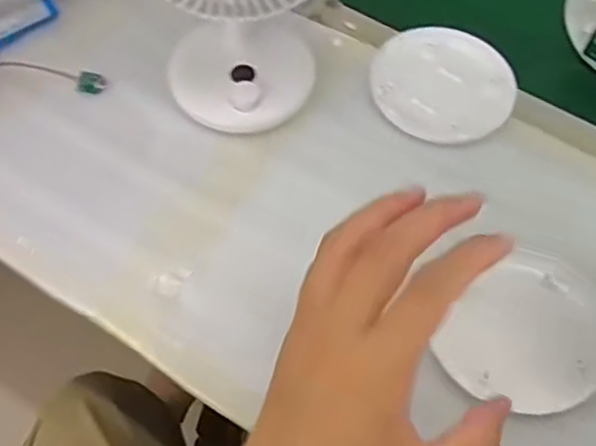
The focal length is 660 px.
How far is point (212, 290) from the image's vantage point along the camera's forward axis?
0.442 m

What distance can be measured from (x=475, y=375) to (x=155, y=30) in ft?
1.157

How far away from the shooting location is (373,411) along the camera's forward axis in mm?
253

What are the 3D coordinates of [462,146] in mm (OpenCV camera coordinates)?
(124, -58, 497)

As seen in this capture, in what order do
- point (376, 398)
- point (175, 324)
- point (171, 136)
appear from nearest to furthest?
point (376, 398) < point (175, 324) < point (171, 136)

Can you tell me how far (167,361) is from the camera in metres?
0.421

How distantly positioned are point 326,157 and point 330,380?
24.9 centimetres

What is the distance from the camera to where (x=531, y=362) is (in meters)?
0.404

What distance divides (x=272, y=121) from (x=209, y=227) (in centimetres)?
9.2

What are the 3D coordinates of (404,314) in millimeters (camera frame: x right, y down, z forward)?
(42, 36, 258)

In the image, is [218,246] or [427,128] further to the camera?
[427,128]

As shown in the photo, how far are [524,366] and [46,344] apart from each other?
3.897 feet

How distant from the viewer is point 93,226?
46.5 centimetres

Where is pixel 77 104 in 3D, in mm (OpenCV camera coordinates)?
(-170, -91, 507)

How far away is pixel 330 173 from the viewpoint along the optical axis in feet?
1.574

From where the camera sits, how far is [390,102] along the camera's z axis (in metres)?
0.508

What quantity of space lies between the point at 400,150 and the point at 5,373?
114.4 centimetres

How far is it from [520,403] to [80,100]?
380mm

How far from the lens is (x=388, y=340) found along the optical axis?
0.846ft

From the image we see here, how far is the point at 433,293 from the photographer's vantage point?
258 millimetres

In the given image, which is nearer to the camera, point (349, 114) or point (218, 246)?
point (218, 246)

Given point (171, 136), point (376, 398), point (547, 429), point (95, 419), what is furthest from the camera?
point (95, 419)
